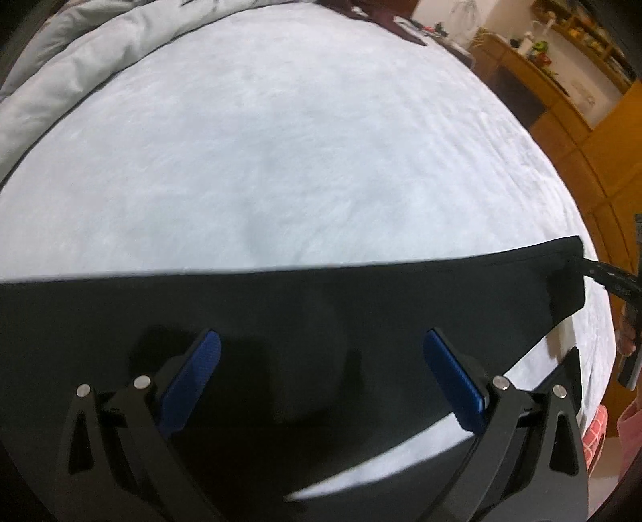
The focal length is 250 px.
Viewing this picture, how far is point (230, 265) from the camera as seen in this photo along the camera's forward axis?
17.2cm

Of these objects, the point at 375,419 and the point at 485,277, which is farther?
the point at 485,277

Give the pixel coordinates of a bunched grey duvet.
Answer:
[72, 76]

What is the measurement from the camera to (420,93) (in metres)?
0.358

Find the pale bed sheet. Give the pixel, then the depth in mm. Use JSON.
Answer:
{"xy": [280, 140], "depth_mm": 232}

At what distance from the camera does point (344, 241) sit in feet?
0.662

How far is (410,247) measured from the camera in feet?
0.703

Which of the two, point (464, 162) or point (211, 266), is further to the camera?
point (464, 162)

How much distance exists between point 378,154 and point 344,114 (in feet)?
0.256

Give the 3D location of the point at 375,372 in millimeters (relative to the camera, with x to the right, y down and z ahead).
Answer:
(38, 76, 161)

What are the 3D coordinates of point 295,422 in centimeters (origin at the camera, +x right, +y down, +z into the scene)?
(-1.7, 10.2, 13.6)

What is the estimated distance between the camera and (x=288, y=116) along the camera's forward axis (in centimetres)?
25.0

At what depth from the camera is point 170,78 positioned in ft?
0.799

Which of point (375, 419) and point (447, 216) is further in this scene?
point (447, 216)

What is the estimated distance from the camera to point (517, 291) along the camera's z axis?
0.216m

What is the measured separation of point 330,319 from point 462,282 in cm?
13.4

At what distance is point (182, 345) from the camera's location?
0.451ft

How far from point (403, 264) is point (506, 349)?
146 millimetres

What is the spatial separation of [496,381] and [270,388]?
0.129 metres
